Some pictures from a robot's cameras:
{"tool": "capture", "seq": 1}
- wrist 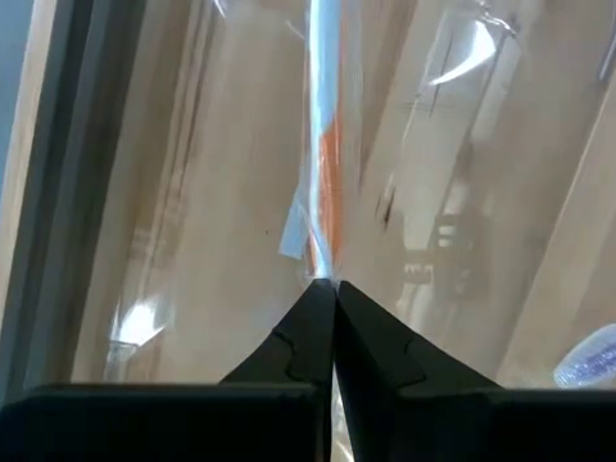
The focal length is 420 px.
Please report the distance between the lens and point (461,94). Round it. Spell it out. Fifteen centimetres
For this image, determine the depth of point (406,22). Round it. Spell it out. Fifteen centimetres
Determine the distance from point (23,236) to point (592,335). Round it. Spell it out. Twenty-two centimetres
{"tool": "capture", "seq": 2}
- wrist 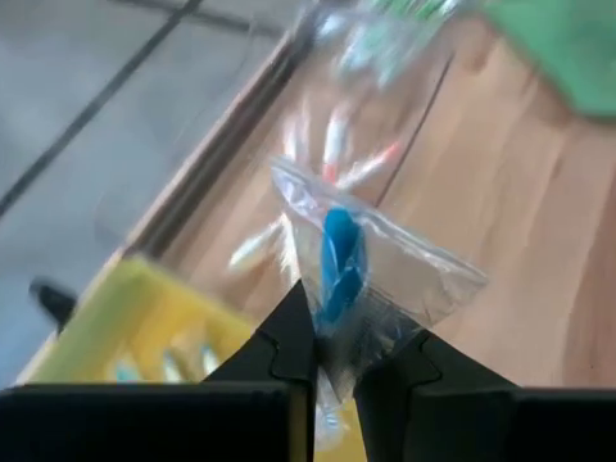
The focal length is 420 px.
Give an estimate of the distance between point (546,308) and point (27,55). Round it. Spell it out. Two hundred forty-nine centimetres
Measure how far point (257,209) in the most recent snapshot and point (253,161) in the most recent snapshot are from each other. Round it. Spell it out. Six centimetres
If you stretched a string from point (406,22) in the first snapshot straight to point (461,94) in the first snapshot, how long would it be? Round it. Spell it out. Three centimetres
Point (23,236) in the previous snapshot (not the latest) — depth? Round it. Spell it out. Fifteen centimetres
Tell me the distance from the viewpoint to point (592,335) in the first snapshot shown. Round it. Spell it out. Fifteen centimetres
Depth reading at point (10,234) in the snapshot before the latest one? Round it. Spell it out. Sixteen centimetres
